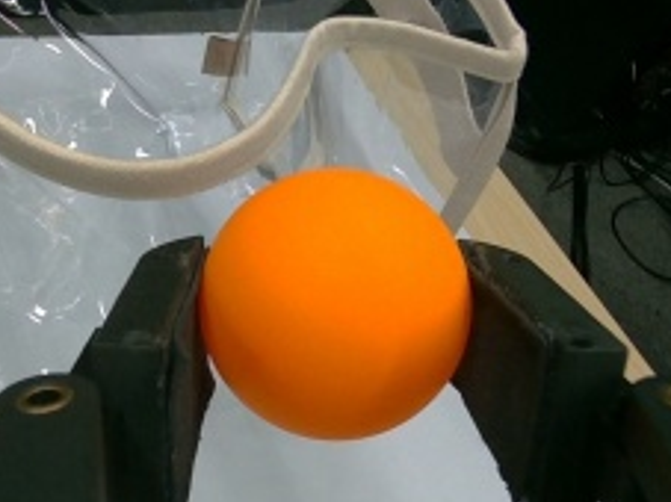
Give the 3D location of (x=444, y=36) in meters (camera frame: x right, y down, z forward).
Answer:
(0.034, -0.067, 0.205)

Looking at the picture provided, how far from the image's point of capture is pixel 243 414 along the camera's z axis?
1.054 feet

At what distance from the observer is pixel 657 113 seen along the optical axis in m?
1.742

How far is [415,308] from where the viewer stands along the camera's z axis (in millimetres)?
86

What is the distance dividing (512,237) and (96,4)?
1.109 ft

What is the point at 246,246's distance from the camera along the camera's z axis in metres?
0.090

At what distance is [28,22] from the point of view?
0.369m

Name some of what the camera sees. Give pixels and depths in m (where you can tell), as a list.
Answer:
- orange ball (335, 302): 0.084 m
- clear plastic bag (96, 122)

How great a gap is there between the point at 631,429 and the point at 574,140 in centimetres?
165.0

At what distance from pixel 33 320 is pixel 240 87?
0.714 ft

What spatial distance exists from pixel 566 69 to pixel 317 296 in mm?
1546

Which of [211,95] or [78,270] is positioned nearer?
[78,270]

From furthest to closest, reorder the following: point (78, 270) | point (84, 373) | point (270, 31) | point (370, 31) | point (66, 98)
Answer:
point (270, 31) → point (66, 98) → point (78, 270) → point (370, 31) → point (84, 373)

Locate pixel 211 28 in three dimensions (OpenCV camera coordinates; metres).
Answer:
(-0.093, -0.167, 0.473)

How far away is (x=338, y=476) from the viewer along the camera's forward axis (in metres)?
0.320

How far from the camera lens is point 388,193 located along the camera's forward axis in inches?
3.79

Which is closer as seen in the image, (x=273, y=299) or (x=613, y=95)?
(x=273, y=299)

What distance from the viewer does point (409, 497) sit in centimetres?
32.7
